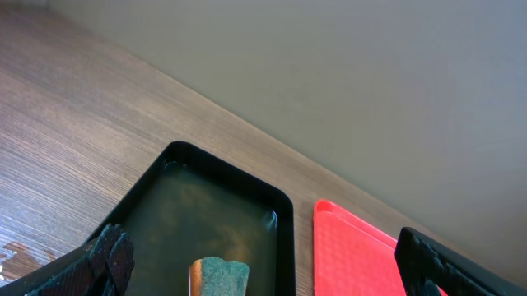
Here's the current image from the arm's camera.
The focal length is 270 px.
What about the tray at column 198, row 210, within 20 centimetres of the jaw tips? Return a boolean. False
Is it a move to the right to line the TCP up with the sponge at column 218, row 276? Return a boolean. False
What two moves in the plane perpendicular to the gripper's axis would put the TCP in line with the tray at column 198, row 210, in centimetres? 8.0 centimetres left, then 13.6 centimetres down
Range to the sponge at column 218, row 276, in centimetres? About 23.6 centimetres
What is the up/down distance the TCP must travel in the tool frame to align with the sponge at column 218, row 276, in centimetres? 13.4 centimetres down
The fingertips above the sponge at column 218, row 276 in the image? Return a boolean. True
